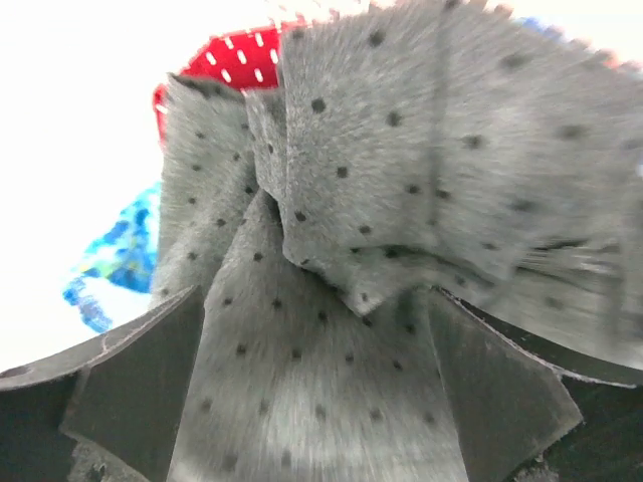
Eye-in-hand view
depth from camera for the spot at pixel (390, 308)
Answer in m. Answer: 0.154 m from the camera.
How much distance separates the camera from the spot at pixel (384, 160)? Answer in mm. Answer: That's 114 mm.
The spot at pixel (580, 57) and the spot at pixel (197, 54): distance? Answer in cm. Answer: About 17.8 cm apart.
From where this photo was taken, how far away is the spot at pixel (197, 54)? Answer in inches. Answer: I'd estimate 8.1 in.
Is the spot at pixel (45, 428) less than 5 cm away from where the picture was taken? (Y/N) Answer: N
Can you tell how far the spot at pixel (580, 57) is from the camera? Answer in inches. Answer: The depth is 3.6 in.
